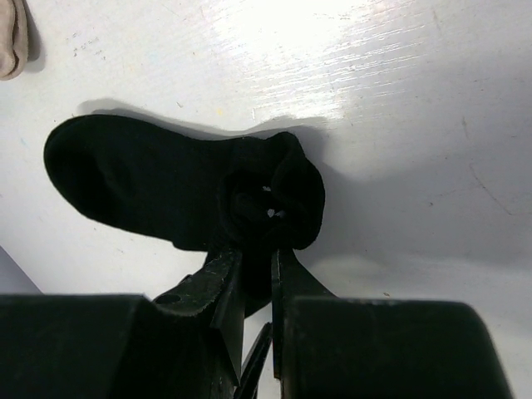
Prompt: If the box drawn around the black sock @ [142, 178] is expanded until it covers the small roll @ [278, 195] too, which vertical edge of the box stays where it was, the left or right one?
A. right
B. left
Response: B

Prompt: A crop window starts centred on the image; to bring it closer to the black sock @ [142, 178], should it slide left or right?
A. left
B. right
Response: A

